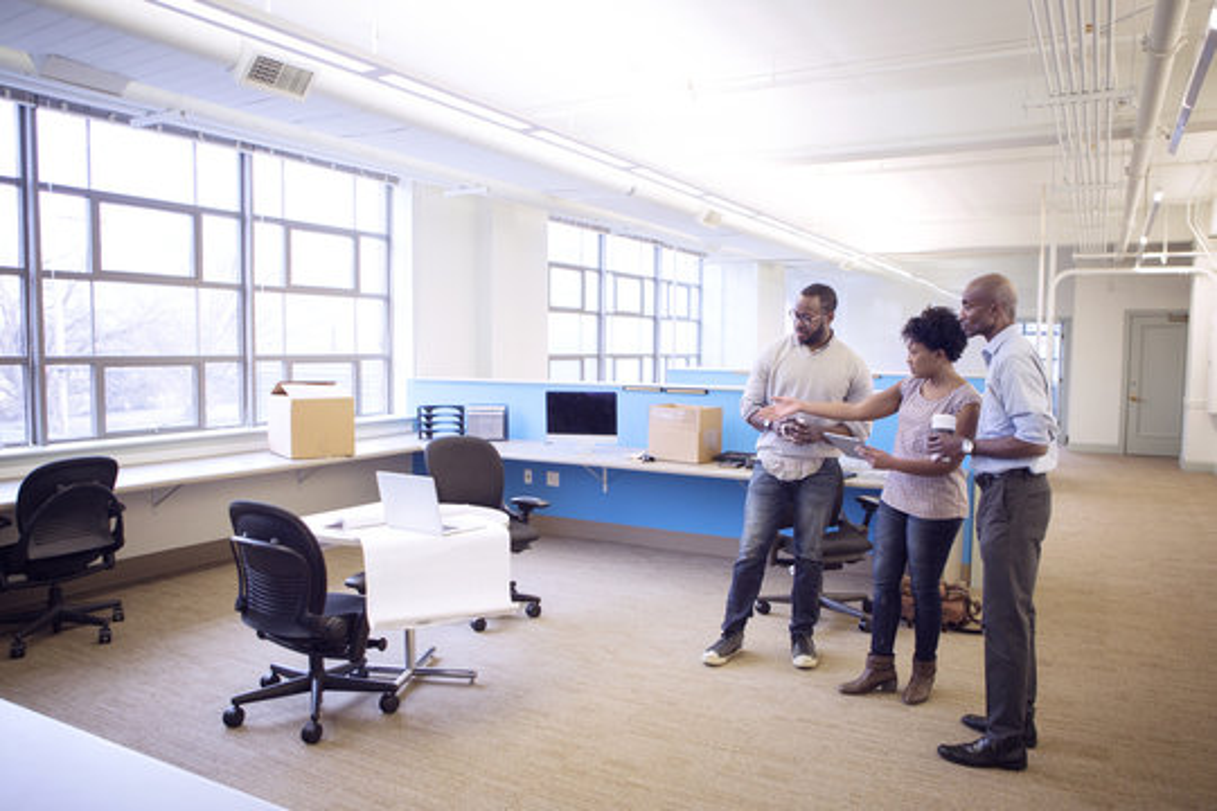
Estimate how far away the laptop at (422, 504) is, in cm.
327.0
